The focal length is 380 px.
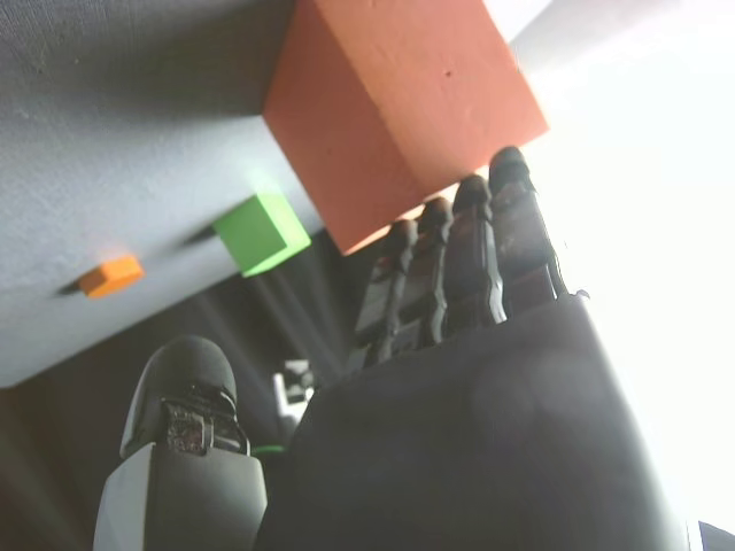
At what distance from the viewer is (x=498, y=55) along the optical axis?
0.192 metres

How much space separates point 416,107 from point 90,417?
2.594 ft

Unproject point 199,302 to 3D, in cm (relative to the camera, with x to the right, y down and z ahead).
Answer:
(-39.3, 1.9, 76.8)

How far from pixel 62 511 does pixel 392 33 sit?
87.8cm

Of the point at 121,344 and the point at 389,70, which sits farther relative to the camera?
the point at 121,344

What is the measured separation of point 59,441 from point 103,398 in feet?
0.299

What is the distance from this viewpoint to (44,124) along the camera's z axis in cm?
14.6

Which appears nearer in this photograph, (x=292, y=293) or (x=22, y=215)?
(x=22, y=215)

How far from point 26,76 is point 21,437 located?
757 mm

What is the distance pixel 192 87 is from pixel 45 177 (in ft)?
0.269

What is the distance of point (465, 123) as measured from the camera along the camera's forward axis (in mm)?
180

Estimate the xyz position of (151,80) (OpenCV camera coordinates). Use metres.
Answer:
(-0.103, -0.091, 0.159)

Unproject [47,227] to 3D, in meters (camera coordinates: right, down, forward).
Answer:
(-0.203, -0.039, 0.219)

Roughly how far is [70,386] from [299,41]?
0.751 metres

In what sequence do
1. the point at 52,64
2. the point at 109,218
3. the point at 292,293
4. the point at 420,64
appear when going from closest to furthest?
the point at 52,64 → the point at 420,64 → the point at 109,218 → the point at 292,293

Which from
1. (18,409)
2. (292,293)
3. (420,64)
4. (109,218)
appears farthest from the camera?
(292,293)

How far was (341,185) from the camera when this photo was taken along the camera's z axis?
0.686ft

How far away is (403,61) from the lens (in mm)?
170

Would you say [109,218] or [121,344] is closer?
[109,218]

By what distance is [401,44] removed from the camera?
170mm

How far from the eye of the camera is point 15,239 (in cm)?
20.9

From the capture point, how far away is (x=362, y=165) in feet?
0.614

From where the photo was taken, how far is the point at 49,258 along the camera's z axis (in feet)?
0.844
